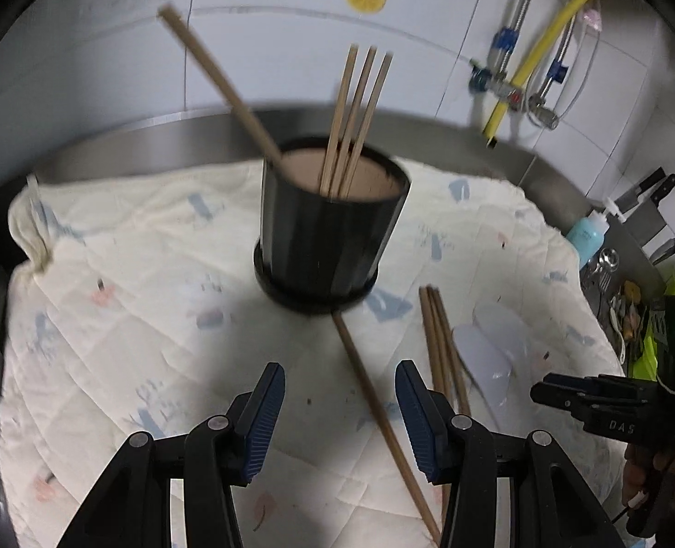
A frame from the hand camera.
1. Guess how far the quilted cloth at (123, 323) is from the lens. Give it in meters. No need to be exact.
0.18 meters
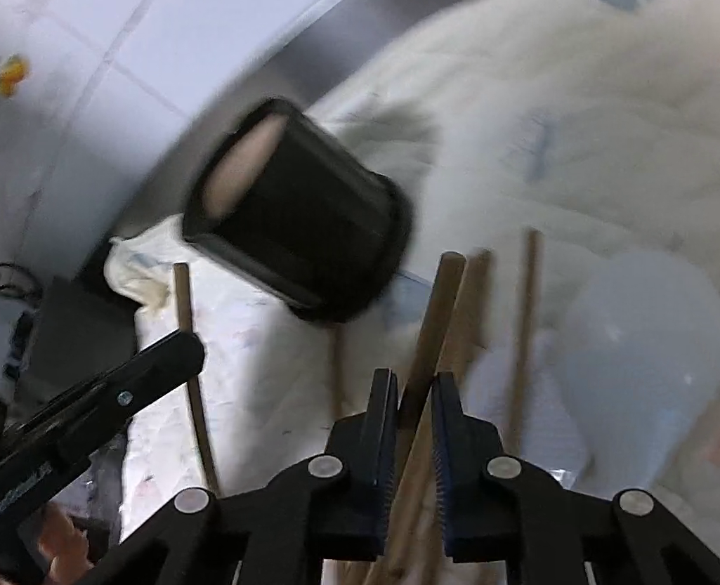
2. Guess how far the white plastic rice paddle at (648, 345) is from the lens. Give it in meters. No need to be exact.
0.14 meters
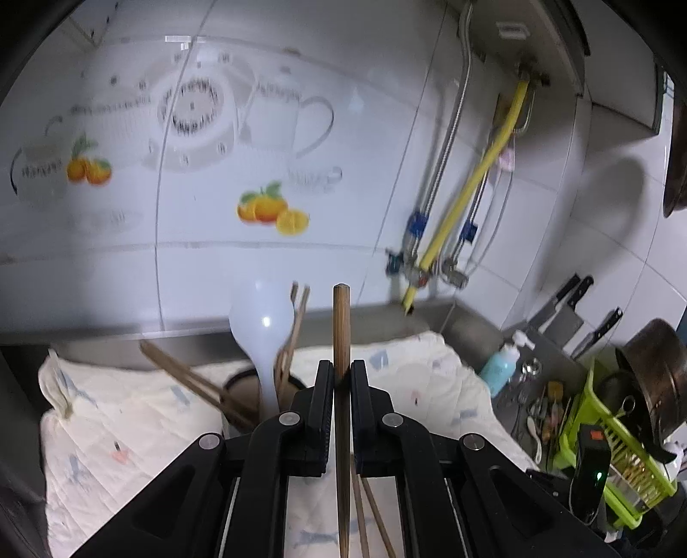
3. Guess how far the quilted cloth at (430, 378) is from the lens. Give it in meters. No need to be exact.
0.51 meters
